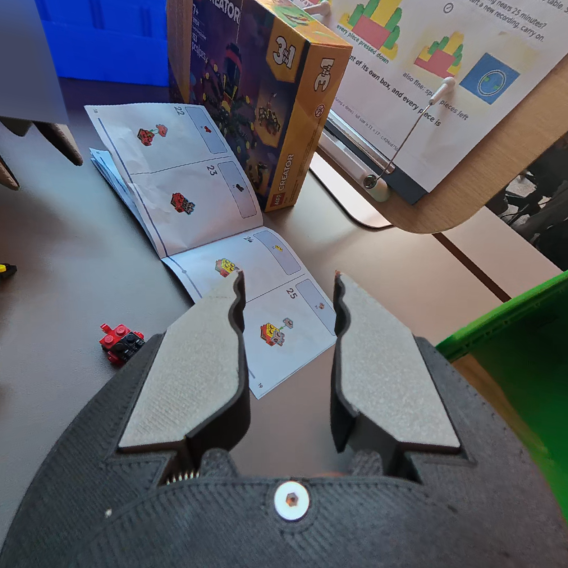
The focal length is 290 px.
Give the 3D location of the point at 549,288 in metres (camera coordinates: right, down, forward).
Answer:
(0.168, 0.004, 0.179)

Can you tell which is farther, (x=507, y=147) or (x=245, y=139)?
(x=245, y=139)

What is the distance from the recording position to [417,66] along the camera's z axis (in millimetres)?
249

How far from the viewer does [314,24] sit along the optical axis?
22.5 centimetres

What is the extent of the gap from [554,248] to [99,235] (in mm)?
2245

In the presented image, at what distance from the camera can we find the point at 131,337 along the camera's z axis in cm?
17.8

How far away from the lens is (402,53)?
0.837ft

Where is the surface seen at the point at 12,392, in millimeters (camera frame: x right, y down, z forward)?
(-145, 59, 155)

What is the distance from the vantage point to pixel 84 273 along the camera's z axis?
20.8 centimetres

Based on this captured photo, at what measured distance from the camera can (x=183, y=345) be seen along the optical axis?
8.9cm

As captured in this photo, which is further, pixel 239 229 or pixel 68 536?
pixel 239 229

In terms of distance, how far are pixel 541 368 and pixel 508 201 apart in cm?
228.0

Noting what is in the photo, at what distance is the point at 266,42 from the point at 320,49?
4.5 cm

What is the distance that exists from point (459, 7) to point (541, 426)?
1.124 feet

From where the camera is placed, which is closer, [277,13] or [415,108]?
[277,13]

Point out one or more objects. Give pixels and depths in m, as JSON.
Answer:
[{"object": "grey tabletop", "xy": [57, 255], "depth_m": 0.211}]

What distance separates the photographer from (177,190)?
253 mm

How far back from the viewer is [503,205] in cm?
196.4
